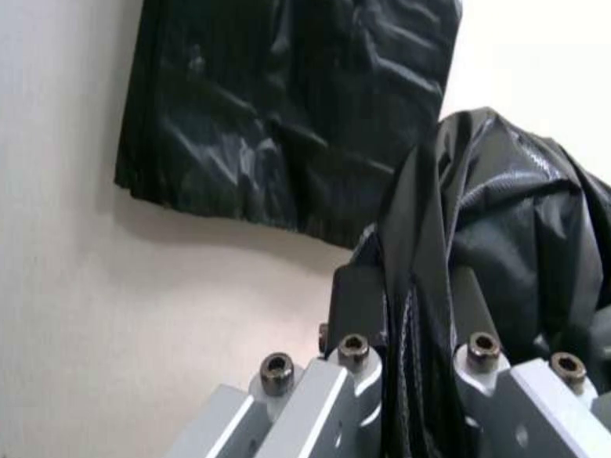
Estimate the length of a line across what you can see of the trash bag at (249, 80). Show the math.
Real span ≈ 30.6 cm
Opposite edges: (134, 60), (438, 113)
Span in the image = √((438 - 134)² + (113 - 60)²) = 309 px
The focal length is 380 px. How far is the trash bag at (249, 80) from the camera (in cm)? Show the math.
Distance = focal length · real span / span in the image = 380 · 30.6 / 309 = 37.6 cm
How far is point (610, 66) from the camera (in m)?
0.70
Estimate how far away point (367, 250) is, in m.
0.14
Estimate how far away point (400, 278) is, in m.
0.12
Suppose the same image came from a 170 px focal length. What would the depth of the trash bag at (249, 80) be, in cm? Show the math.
Distance = focal length · real span / span in the image = 170 · 30.6 / 309 = 16.8 cm
